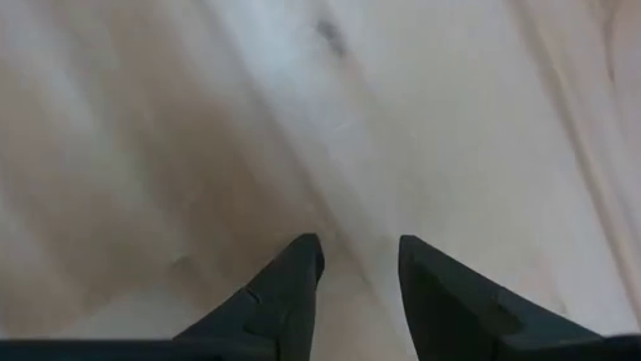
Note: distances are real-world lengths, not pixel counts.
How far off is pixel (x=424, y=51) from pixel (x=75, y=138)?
0.090m

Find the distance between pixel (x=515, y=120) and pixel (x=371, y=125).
0.045m

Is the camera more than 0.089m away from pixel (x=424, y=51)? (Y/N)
Y

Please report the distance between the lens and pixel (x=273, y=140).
0.104m

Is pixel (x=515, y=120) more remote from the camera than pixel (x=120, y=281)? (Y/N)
Y

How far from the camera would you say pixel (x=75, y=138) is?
0.092m

